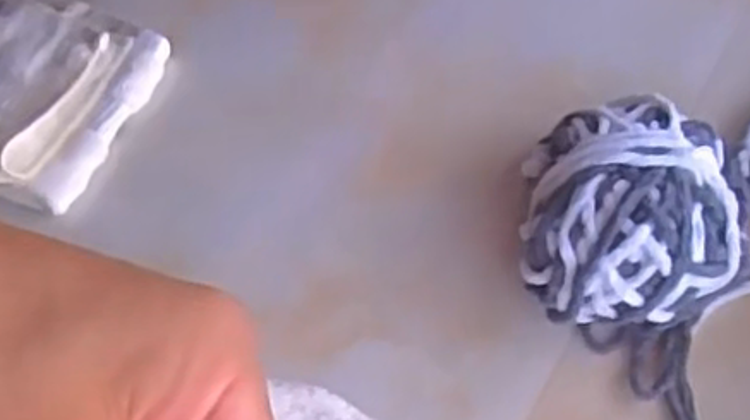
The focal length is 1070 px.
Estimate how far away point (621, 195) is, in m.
0.632
